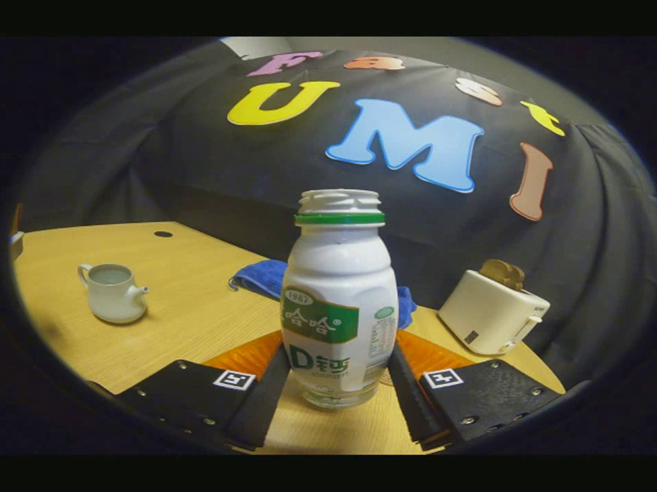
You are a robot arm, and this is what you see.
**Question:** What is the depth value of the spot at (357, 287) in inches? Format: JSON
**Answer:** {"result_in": 3.2}

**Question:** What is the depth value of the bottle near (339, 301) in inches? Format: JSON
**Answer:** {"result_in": 3.1}

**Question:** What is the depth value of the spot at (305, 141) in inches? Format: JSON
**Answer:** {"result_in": 18.9}

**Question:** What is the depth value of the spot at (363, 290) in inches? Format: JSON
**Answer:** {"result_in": 3.2}

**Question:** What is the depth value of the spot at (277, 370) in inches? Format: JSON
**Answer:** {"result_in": 3.5}

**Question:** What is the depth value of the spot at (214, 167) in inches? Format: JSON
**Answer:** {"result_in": 20.5}

